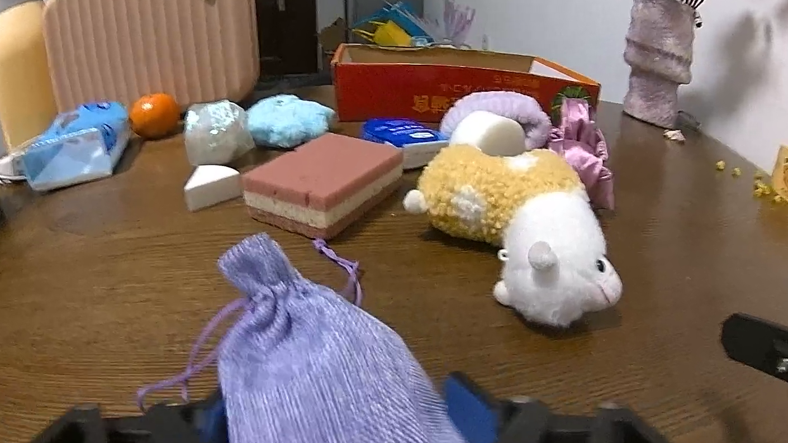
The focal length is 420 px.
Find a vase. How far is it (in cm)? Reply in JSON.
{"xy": [663, 23], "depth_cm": 43.8}
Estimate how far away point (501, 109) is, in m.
0.316
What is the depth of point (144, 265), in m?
0.244
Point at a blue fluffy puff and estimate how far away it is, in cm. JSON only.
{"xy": [281, 121], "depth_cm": 37.7}
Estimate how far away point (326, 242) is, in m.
0.251
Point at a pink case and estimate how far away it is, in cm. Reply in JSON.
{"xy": [129, 33], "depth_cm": 42.3}
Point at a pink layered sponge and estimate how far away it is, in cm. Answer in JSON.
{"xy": [318, 187], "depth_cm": 24.6}
